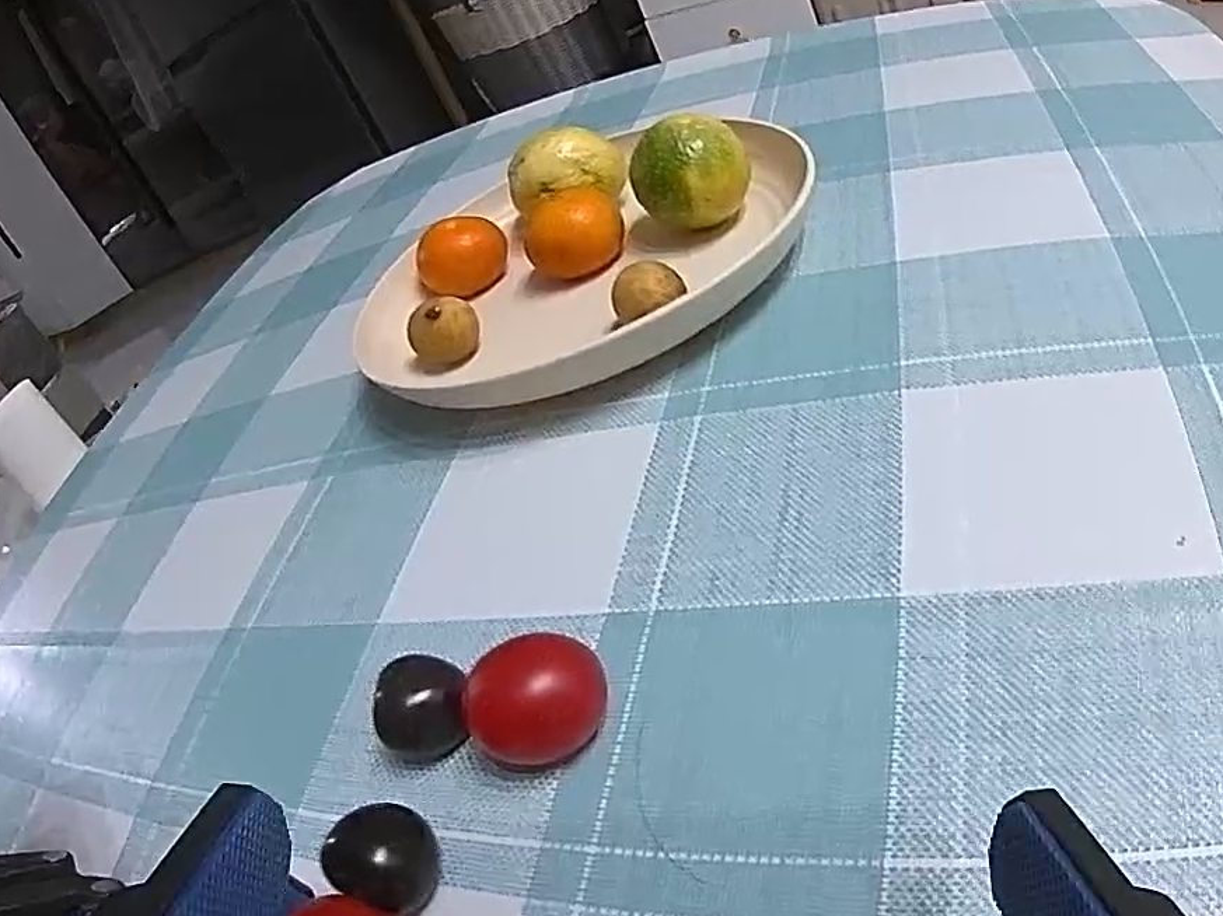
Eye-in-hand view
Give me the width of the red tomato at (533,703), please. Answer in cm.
~3.1 centimetres

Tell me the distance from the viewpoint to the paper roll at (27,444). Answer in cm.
~57.7 centimetres

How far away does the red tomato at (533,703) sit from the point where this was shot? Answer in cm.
~17.7 centimetres

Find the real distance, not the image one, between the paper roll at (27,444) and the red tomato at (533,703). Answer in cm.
~64.3 centimetres

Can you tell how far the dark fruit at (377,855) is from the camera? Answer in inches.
~6.6 inches

